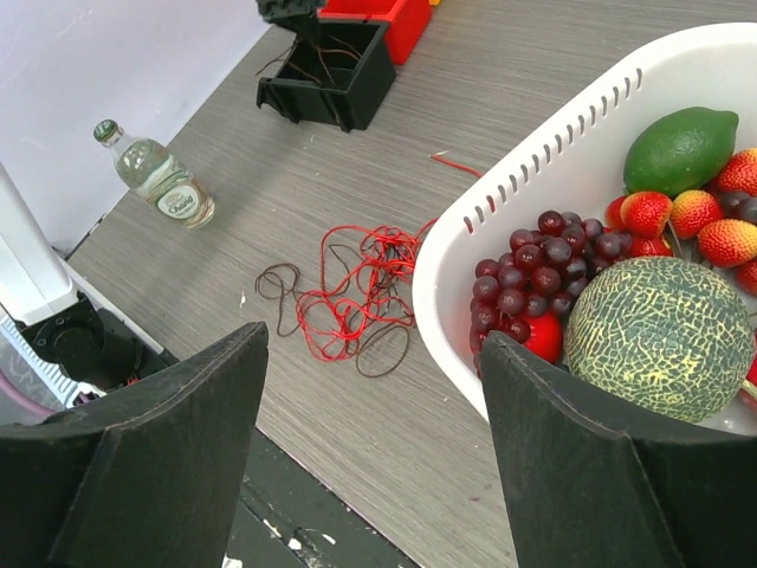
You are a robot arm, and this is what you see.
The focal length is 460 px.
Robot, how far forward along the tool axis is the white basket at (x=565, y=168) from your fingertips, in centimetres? approximately 22.6 cm
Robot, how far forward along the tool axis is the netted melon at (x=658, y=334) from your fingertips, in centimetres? approximately 7.7 cm
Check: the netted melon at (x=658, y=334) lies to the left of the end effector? no
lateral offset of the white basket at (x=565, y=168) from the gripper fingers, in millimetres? right by 151 mm
